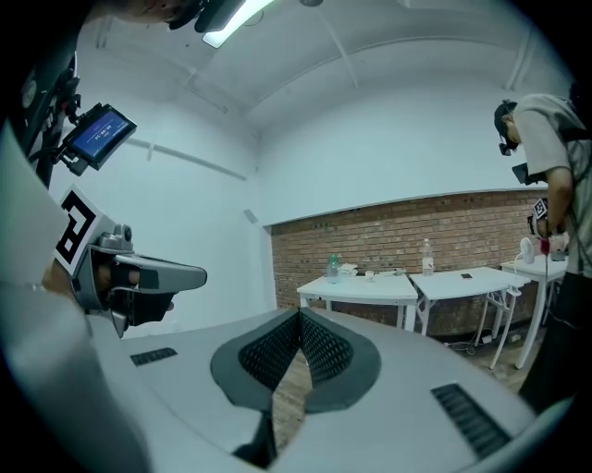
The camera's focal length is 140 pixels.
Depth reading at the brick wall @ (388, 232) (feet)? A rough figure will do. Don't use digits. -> Three feet
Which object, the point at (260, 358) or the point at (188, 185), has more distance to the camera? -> The point at (188, 185)
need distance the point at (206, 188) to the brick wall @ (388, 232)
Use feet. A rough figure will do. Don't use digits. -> Five feet
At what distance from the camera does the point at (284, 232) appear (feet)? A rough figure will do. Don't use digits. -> Five feet
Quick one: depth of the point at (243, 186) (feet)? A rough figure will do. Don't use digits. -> Five feet
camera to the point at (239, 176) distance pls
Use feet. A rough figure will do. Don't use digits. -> Four feet
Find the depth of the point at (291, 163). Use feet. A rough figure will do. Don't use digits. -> Four feet
